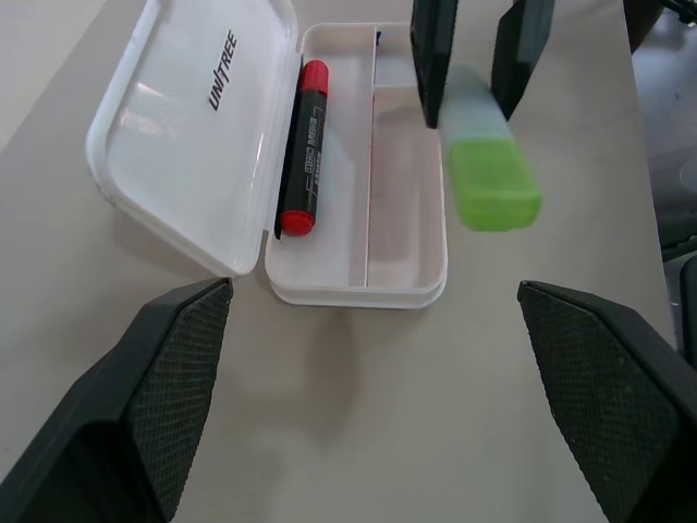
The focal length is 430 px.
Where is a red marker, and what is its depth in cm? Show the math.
Position in the image: (304, 147)
Opposite edges: (293, 146), (320, 149)
Size in pixels = sqrt((320 - 293)^2 + (149 - 146)^2) = 27 px
Real size: about 1.5 cm
Depth = focal length * real size / size in pixels = 430 * 1.5 / 27 = 23.9 cm
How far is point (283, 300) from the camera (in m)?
0.22
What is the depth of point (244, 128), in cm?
21.2
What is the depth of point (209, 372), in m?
0.09
